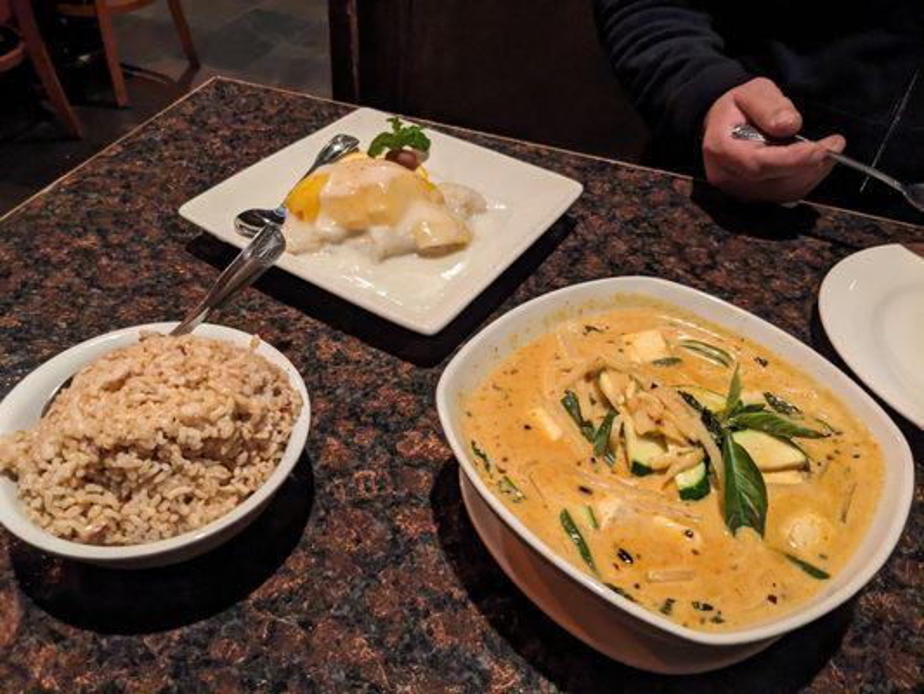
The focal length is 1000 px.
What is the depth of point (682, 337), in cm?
53.1
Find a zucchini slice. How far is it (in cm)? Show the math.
Position in the image: (770, 451)
Endpoints: (732, 434), (806, 465)
Size in pixels = √((806 - 732)² + (465 - 434)²) = 80 px
Actual size ≈ 3.8 cm
Distance from the camera = focal length × actual size / size in pixels = 1000 × 3.8 / 80 = 47.5 cm
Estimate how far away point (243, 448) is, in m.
0.458
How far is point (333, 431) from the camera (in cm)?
52.9
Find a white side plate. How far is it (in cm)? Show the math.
Position in the image: (403, 276)
Endpoints: (181, 214), (545, 228)
Size in pixels = √((545 - 181)² + (228 - 214)²) = 364 px
Actual size ≈ 23.3 cm
Distance from the camera = focal length × actual size / size in pixels = 1000 × 23.3 / 364 = 64.0 cm
